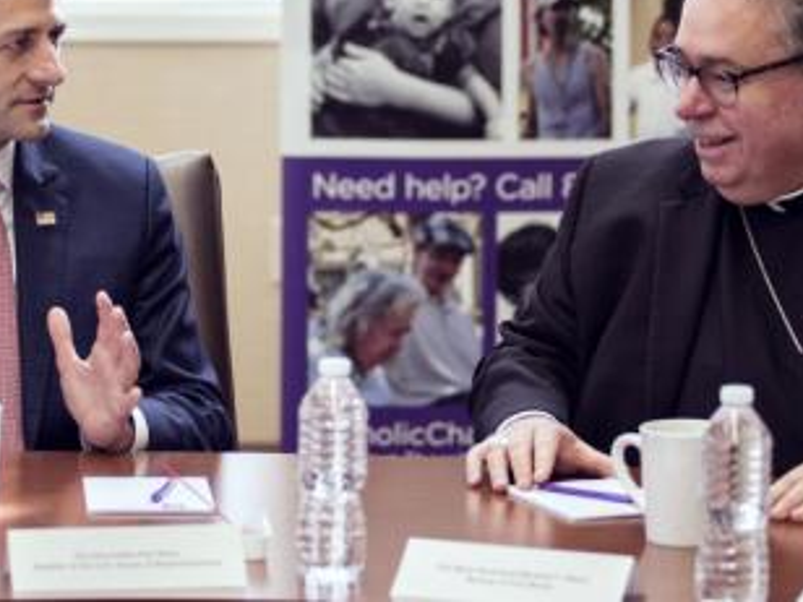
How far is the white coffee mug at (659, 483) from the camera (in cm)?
234.4
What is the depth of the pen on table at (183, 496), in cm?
260.0
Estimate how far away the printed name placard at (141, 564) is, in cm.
221.9
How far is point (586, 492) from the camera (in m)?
2.588
